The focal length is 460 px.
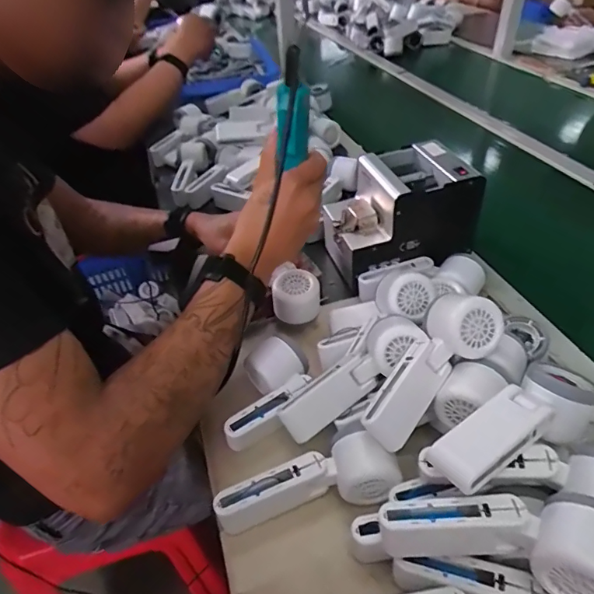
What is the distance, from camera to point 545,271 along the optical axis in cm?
147.0

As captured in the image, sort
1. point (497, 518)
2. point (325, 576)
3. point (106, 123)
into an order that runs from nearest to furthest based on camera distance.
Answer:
point (497, 518)
point (325, 576)
point (106, 123)

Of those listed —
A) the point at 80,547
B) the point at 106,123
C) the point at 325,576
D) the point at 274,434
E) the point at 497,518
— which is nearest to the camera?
the point at 497,518

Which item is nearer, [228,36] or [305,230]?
[305,230]

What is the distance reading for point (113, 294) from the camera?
49.43 inches

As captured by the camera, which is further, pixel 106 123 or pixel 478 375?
pixel 106 123

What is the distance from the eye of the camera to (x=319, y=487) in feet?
1.365

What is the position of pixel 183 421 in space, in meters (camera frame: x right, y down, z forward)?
(-0.096, 0.105, 0.386)

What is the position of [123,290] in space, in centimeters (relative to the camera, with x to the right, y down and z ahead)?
(-48.7, -1.9, 127.9)

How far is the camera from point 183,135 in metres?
0.928

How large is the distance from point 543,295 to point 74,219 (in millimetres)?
1420

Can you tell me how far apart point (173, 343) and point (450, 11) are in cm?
159.5

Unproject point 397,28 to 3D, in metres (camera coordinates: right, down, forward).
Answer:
(0.285, -0.760, 1.290)

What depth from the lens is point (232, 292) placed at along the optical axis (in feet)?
1.444

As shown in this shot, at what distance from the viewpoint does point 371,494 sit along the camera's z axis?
40.6cm

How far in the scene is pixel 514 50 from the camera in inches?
50.11

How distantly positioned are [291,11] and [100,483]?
107.6 cm

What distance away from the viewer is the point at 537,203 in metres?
1.413

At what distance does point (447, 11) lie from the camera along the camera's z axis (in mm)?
1497

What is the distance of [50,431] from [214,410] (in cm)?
17.7

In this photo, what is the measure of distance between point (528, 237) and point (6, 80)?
1428 mm

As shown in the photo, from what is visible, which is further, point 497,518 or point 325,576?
point 325,576

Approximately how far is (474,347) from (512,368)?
0.047m
